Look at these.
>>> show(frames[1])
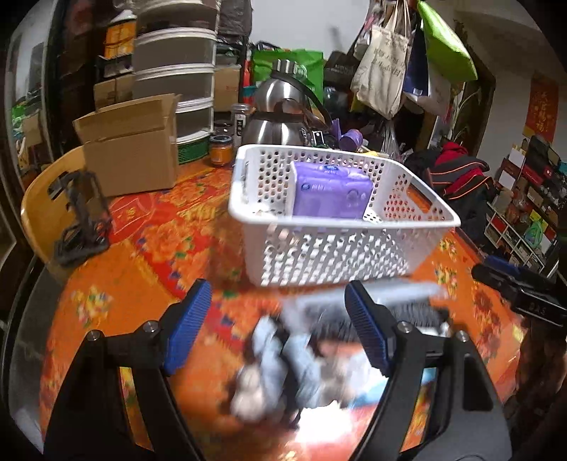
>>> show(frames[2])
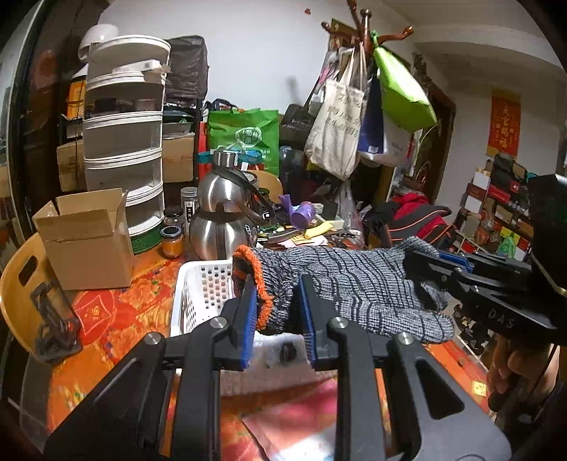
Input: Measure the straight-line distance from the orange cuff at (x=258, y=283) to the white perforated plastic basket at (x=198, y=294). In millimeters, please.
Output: 306
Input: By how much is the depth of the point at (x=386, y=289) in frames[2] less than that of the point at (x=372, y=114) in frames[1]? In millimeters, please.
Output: 792
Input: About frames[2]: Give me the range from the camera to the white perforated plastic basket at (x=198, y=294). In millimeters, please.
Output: 370
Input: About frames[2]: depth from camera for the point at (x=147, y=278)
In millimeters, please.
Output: 454
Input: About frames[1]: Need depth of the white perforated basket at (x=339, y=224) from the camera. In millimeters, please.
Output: 191
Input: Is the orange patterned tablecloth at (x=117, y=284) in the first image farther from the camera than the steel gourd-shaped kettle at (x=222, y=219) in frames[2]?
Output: No.
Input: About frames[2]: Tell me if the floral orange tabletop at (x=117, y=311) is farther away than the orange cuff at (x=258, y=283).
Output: Yes.
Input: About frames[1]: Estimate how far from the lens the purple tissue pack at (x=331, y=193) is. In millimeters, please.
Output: 302
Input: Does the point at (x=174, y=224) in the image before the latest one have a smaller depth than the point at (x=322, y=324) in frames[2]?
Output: No.
